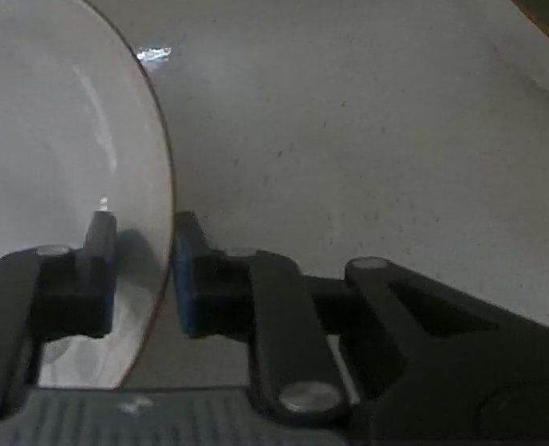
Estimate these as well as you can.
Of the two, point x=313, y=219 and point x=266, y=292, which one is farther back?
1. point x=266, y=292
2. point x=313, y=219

2. point x=313, y=219

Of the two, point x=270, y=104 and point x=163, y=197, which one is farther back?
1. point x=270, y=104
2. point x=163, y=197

1. point x=270, y=104

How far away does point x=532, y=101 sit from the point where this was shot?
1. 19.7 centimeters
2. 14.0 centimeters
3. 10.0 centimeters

1. 19.7 centimeters

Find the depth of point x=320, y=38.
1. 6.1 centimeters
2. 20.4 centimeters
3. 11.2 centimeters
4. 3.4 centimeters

2. 20.4 centimeters

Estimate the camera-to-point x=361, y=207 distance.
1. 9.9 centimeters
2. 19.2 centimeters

2. 19.2 centimeters

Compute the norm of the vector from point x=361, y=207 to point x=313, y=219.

1.6 centimeters

